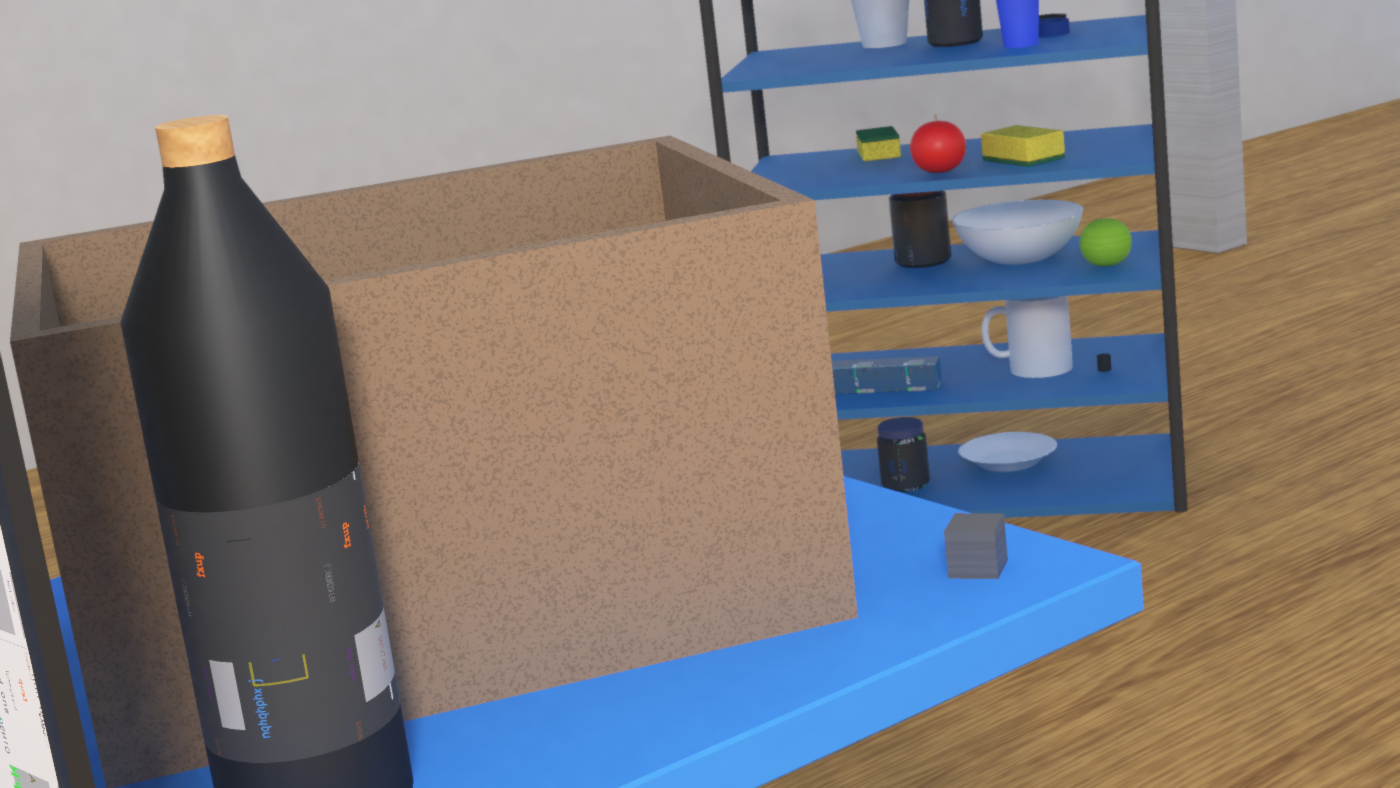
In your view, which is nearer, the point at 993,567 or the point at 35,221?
the point at 993,567

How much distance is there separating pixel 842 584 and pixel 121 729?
0.36 meters

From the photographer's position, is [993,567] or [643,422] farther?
[993,567]

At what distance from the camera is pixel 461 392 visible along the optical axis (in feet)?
3.27

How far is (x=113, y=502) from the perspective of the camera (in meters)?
0.96

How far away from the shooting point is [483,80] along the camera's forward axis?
4.14 metres

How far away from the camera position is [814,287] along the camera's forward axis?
3.399 ft

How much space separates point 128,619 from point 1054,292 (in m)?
2.02

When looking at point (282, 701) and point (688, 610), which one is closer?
point (282, 701)

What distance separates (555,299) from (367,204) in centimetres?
25.4

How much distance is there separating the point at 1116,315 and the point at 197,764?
10.128 feet

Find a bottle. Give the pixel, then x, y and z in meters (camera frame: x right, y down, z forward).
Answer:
[259,485], at (-0.182, 0.038, 0.872)

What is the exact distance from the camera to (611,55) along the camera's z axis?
4.29 meters

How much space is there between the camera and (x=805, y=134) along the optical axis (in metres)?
4.59

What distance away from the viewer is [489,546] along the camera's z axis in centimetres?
102.0

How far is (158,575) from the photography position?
97.7 cm

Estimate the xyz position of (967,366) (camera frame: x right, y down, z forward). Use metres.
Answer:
(0.392, -0.040, 3.084)

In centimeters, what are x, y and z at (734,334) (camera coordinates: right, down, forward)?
(1.7, -2.9, 103.0)
